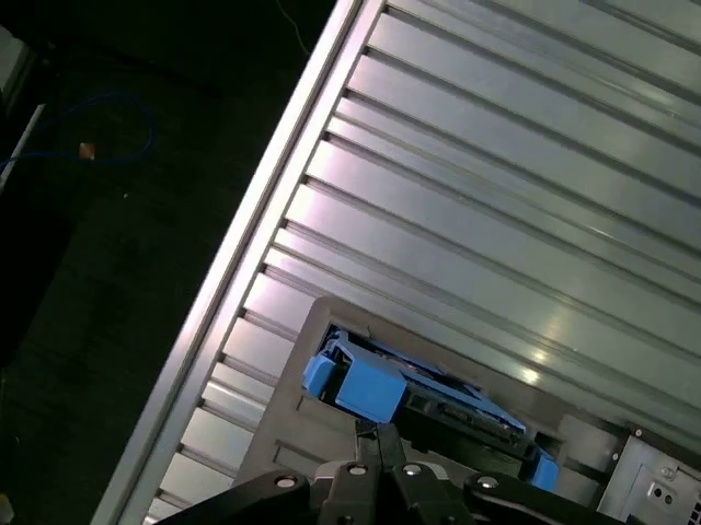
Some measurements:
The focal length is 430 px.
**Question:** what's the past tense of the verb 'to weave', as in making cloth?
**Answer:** wove

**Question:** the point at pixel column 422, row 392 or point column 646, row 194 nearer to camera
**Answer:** point at pixel column 422, row 392

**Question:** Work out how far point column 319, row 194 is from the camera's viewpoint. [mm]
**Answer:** 353

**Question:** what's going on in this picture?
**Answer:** a dark gripper is reaching over a grey tray-like piece with a blue and black part on it, all resting on a ridged metal surface.

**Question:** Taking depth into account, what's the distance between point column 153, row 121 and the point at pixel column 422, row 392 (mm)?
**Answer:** 1235

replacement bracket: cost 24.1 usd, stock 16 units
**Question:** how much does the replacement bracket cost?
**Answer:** 24.1 usd

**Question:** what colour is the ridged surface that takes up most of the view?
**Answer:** it's silver.

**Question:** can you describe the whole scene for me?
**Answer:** a shiny surface with long parallel grooves fills most of the view, and its edge runs diagonally next to a dark area on the left. near the bottom there's a grey piece holding a plastic and black part, with a grey metal box off to the right. black gripper parts poke in from the bottom edge.

